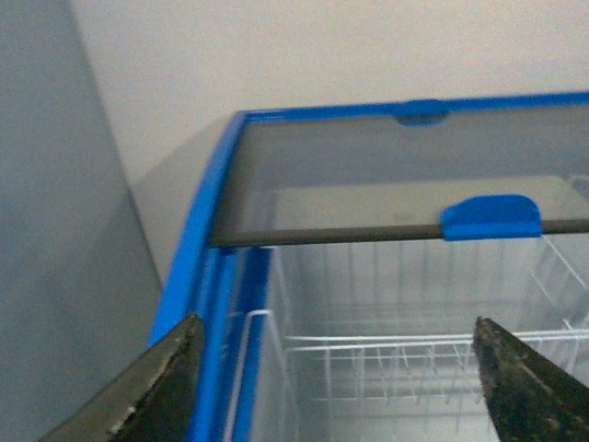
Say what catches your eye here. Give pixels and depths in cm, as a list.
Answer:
- plain grey-white cabinet [25,244]: 52.6 cm

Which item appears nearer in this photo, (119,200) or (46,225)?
(46,225)

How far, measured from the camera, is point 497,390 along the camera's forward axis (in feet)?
0.28

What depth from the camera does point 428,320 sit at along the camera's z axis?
752mm

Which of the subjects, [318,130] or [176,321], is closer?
[176,321]

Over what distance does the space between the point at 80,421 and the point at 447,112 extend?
0.63m

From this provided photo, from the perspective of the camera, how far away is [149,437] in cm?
7.2

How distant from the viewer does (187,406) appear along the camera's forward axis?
0.09 m

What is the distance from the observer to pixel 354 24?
621mm

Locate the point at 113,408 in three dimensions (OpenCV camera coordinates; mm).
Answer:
(-28, 29, 67)

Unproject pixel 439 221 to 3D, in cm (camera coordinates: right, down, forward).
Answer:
(12.9, 0.1, 38.7)

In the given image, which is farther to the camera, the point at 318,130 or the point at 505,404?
the point at 318,130

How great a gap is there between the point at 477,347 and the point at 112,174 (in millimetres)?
730

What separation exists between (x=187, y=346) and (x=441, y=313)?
73.5 cm

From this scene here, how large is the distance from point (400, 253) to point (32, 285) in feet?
1.71

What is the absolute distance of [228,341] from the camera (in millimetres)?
357

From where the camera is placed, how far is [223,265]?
38.7cm

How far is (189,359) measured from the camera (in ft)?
0.29
